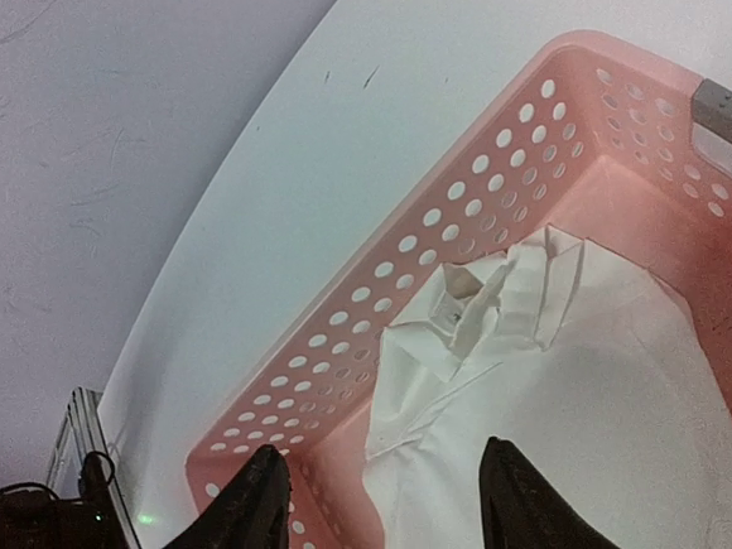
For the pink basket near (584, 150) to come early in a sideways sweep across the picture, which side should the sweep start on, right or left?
right
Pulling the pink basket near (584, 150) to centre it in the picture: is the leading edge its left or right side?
left
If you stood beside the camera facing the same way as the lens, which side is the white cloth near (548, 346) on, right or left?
right
